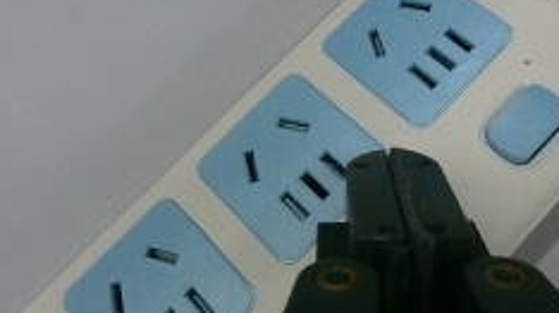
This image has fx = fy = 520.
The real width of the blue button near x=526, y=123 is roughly 1.3 cm.
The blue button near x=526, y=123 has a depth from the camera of 11.6 cm.
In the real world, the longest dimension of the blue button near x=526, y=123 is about 1.9 cm.
